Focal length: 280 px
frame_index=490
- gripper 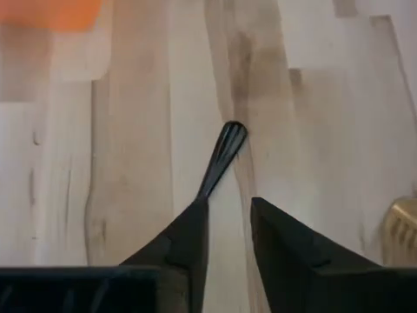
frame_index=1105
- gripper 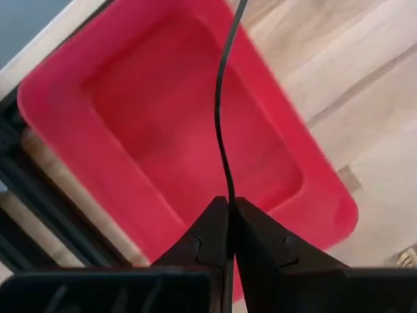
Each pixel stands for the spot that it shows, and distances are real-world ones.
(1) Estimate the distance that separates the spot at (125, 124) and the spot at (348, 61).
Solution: around 0.176 meters
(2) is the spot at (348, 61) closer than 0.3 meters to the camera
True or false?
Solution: true
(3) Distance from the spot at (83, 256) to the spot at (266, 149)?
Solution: around 0.175 meters
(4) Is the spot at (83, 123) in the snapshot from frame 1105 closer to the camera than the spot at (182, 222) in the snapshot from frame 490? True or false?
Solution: false
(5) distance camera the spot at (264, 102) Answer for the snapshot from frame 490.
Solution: around 0.201 meters
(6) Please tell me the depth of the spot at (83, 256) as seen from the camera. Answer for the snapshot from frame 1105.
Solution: around 0.230 meters
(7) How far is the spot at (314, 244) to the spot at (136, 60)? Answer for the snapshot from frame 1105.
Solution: around 0.180 meters
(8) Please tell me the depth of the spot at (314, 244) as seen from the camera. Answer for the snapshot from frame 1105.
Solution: around 0.183 meters
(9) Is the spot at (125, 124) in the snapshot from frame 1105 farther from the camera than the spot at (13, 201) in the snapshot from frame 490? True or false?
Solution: true
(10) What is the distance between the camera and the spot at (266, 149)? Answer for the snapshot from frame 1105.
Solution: around 0.226 meters
